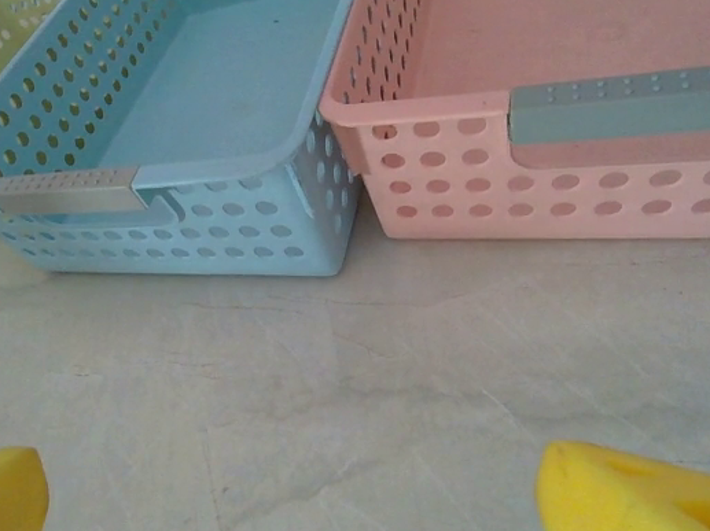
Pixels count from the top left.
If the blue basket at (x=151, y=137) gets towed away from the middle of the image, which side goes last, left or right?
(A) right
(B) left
(A) right
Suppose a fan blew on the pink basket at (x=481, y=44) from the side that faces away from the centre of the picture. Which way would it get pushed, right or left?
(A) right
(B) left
(B) left
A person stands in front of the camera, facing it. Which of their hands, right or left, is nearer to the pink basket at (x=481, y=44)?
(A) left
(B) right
(A) left
